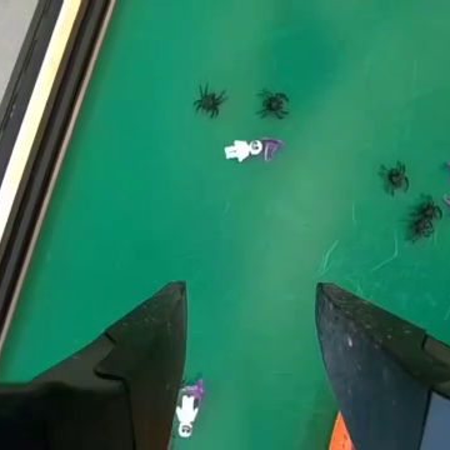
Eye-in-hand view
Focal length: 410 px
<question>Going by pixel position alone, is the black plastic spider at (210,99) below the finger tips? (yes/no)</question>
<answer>No</answer>
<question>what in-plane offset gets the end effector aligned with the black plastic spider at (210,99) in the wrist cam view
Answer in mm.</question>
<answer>Left 17 mm / up 39 mm</answer>
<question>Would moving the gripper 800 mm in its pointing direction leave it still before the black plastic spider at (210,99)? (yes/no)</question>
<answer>No</answer>
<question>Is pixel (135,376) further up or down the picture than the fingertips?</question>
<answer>Down</answer>
